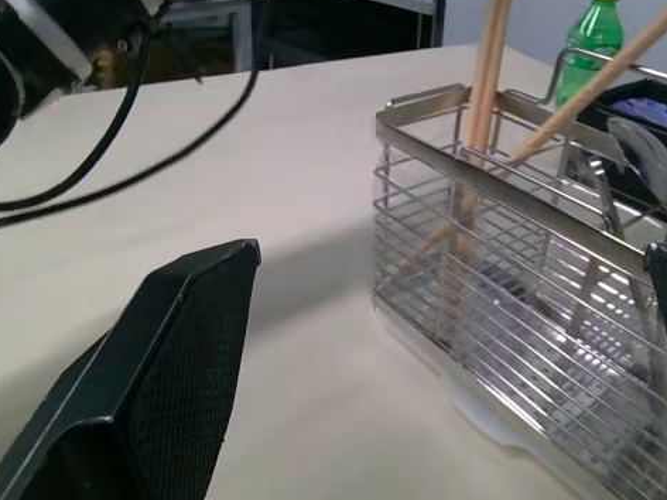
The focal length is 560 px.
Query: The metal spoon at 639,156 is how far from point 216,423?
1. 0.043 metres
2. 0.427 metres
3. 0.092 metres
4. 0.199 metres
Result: 4
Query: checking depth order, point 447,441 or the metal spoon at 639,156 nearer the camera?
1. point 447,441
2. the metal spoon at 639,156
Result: 2
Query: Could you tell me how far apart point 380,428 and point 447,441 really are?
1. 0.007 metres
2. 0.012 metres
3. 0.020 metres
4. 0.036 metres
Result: 4
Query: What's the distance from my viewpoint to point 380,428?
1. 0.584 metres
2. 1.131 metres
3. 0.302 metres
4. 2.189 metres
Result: 3
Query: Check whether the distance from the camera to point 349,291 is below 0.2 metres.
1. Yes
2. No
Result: 2
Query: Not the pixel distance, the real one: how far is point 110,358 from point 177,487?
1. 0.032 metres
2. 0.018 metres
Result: 2
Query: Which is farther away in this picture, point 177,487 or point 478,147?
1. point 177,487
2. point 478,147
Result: 2
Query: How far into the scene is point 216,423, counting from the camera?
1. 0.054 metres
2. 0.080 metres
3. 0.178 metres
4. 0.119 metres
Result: 2
